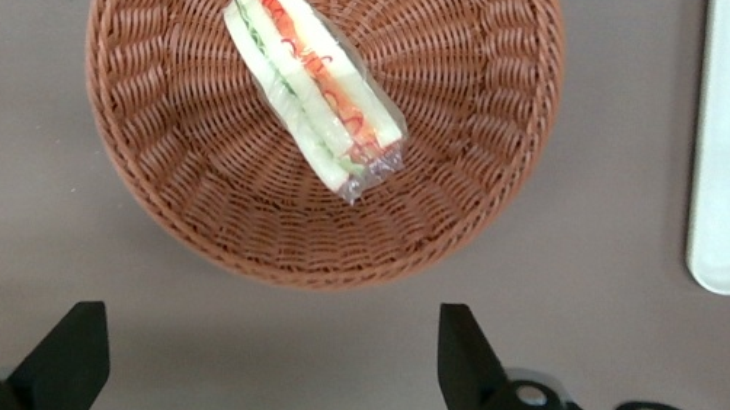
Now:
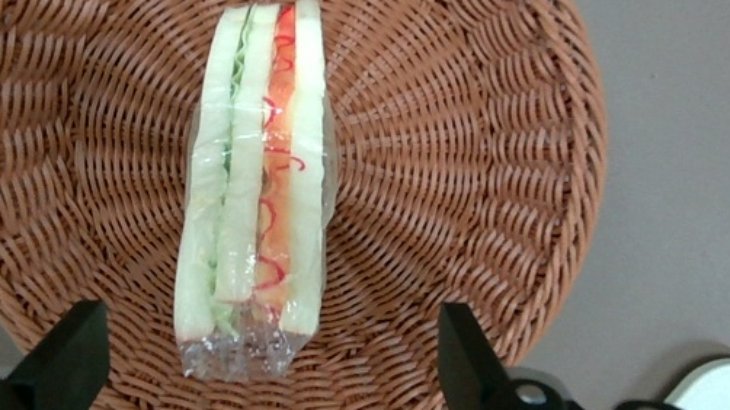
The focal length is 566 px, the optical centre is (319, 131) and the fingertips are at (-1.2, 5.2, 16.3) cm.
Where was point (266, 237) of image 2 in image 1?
[339, 109]
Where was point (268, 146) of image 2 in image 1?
[304, 63]
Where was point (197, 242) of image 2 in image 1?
[305, 139]
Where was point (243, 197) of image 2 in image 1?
[310, 97]
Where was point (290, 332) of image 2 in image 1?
[388, 145]
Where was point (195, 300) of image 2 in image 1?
[327, 166]
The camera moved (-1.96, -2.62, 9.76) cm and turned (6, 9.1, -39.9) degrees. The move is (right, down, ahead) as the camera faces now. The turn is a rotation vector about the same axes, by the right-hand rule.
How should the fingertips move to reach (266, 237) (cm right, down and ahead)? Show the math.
In image 1: (339, 109)
Lens distortion: small
Corrected for the turn = (339, 109) rotated by (-6, -9.1, 39.9) degrees = (245, 152)
Disparity in y = 152 - 237 = -85 px
Pixels from centre = 152 - 131 = 21 px
Depth = (focal length * move down - pixels from centre * move ahead) / disparity = (566 * (-2.62) - 21 * 9.76) / (-85) = (-1482.92 - 204.96) / (-85) = -1687.88 / (-85) = 19.9 cm
Right of the camera = (x - centre x) * depth / focal length = (266 - 319) * 19.9 / 566 = -1.9 cm
Down from the camera = (y - centre y) * depth / focal length = (237 - 131) * 19.9 / 566 = 3.7 cm
From the fingertips = (right, down, depth) - fingertips = (-1.9, 3.7, 19.9) - (-1.2, 5.2, 16.3) = (-0.7, -1.5, 3.6) cm
Is that point where the fingertips would close? no
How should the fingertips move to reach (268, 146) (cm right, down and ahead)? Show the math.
In image 1: (304, 63)
Lens distortion: small
Corrected for the turn = (304, 63) rotated by (-6, -9.1, 39.9) degrees = (248, 94)
Disparity in y = 94 - 146 = -52 px
Pixels from centre = 94 - 131 = -37 px
Depth = (focal length * move down - pixels from centre * move ahead) / disparity = (566 * (-2.62) - (-37) * 9.76) / (-52) = (-1482.92 - (-361.12)) / (-52) = -1121.8 / (-52) = 21.6 cm
Right of the camera = (x - centre x) * depth / focal length = (268 - 319) * 21.6 / 566 = -1.9 cm
Down from the camera = (y - centre y) * depth / focal length = (146 - 131) * 21.6 / 566 = 0.6 cm
From the fingertips = (right, down, depth) - fingertips = (-1.9, 0.6, 21.6) - (-1.2, 5.2, 16.3) = (-0.7, -4.6, 5.3) cm
Is that point where the fingertips would close? no
